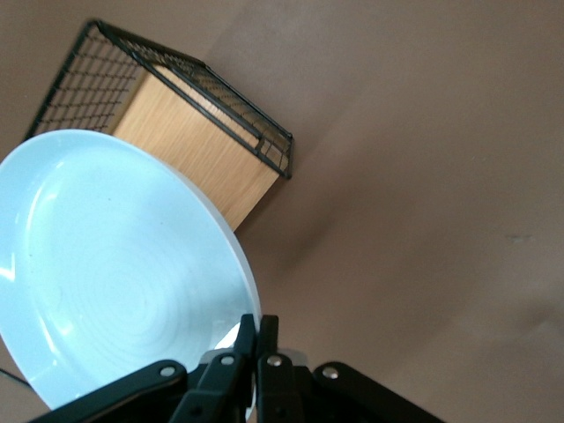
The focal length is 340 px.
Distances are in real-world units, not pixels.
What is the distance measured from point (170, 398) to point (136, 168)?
106 mm

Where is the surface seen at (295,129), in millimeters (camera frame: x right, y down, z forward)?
(15, -113, 464)

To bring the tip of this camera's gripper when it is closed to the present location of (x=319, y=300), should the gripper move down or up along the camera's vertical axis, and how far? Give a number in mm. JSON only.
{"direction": "down", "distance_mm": 82}

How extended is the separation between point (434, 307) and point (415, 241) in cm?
12.2

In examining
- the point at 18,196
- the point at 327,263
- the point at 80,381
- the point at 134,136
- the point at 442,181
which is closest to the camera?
the point at 18,196

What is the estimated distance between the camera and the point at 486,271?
0.522 metres

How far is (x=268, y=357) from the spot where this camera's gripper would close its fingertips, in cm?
4.6

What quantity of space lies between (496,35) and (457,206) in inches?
8.75

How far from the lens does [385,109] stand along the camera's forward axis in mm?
450

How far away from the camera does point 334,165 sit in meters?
0.477

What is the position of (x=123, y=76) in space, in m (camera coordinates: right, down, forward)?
(-0.211, -0.180, 0.444)

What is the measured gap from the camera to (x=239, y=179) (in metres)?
0.326

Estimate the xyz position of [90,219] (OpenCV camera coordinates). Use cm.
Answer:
(-10.6, 0.4, 18.6)

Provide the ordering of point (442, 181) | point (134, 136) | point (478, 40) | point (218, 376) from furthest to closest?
point (442, 181)
point (478, 40)
point (134, 136)
point (218, 376)

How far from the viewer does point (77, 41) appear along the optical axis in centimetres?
23.2

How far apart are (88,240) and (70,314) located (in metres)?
0.055

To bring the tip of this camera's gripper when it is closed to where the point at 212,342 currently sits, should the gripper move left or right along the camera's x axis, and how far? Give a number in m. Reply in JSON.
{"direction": "left", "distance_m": 0.027}

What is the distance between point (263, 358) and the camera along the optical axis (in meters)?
0.119

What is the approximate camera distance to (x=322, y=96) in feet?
1.470

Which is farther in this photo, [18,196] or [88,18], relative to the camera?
[88,18]

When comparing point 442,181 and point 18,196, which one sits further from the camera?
point 442,181

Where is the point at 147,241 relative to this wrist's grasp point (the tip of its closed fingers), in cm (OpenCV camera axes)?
(-6.2, -4.5, 1.6)

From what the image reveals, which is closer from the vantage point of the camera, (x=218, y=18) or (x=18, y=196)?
(x=18, y=196)

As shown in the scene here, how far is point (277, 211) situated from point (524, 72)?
1.212 feet

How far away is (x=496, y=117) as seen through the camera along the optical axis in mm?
448

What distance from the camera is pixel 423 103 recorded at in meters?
0.446

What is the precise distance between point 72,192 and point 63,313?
0.082m
